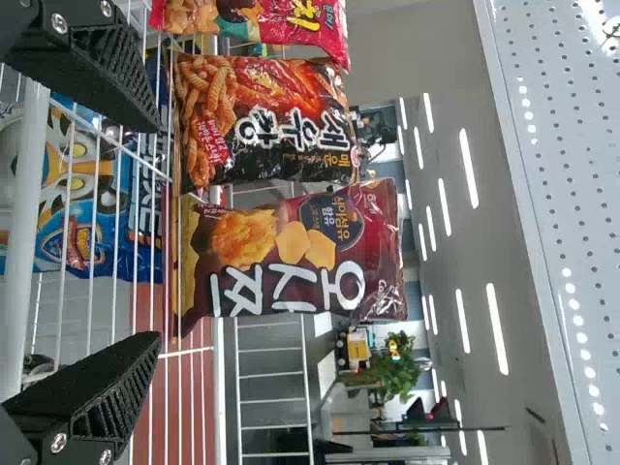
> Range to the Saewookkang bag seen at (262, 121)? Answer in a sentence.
The Saewookkang bag seen at (262, 121) sits about 15.5 in away.
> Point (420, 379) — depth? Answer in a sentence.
I'd say 242.6 in.
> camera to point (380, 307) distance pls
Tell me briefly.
Maybe 15.8 in.
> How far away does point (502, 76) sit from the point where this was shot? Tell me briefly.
Maybe 17.4 in.
